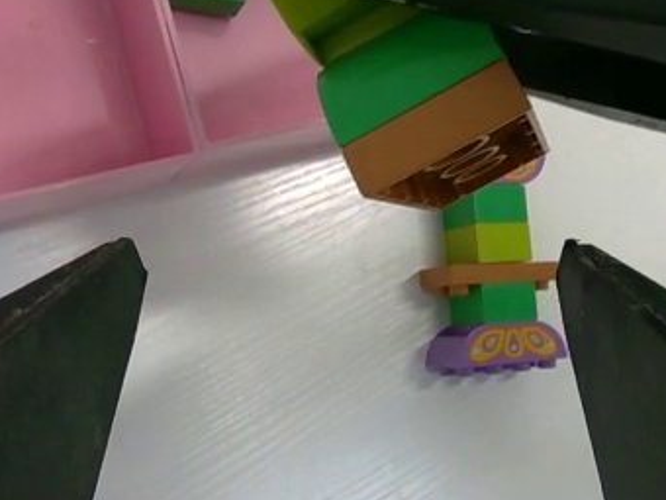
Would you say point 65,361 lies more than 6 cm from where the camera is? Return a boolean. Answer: True
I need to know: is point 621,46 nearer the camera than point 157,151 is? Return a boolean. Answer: True
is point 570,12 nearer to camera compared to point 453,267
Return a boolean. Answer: True
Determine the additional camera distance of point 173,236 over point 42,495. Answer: 23.0 cm.
